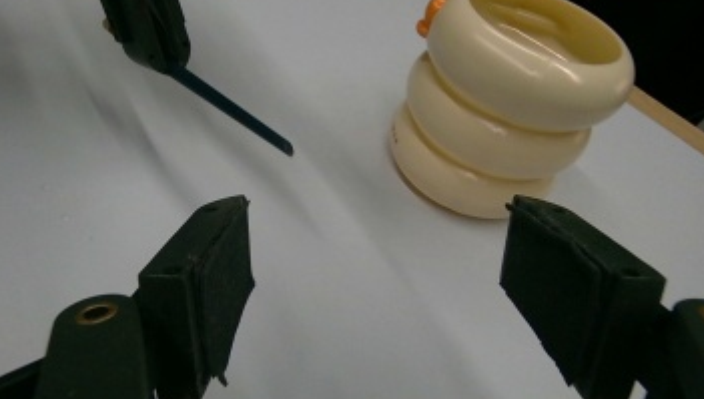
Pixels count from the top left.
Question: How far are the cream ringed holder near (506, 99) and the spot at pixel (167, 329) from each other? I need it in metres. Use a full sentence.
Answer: The Euclidean distance from the cream ringed holder near (506, 99) to the spot at pixel (167, 329) measures 0.173 metres.

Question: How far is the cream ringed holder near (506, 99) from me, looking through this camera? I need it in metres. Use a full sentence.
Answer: The distance from the camera to the cream ringed holder near (506, 99) is 0.196 metres.

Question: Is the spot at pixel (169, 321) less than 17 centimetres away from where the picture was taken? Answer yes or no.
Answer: Yes

